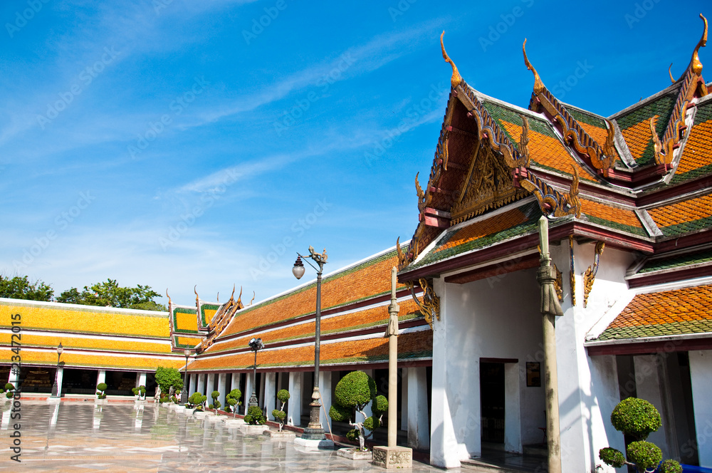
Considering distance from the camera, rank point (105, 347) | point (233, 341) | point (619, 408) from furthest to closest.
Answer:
point (105, 347)
point (233, 341)
point (619, 408)

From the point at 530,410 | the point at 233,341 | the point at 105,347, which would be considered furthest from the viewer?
the point at 105,347

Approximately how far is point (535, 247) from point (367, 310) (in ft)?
36.1

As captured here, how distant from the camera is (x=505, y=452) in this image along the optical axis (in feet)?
39.7

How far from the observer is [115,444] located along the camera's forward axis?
48.5 ft

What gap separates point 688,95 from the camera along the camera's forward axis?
478 inches

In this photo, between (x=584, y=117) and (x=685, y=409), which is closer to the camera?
(x=685, y=409)

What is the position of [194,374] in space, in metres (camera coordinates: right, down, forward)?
(-10.96, 9.36, 36.72)

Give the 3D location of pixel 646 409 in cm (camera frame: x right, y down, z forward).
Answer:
(365, 217, 677)

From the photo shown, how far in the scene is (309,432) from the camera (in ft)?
47.1

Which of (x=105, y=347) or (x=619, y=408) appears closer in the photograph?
(x=619, y=408)

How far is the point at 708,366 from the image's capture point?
7.21m

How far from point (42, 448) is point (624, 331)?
43.8 ft

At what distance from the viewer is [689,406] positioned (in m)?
9.59

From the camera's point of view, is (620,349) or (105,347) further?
(105,347)

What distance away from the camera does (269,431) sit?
1811 cm

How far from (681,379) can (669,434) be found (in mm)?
1256

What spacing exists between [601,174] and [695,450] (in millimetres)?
5125

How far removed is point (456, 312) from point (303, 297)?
56.6 feet

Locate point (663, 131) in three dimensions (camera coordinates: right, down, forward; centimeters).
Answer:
(665, -227, 1166)

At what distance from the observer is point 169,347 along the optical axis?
4550 cm

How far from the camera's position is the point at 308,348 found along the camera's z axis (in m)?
21.0

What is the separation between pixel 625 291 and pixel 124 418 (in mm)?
22887
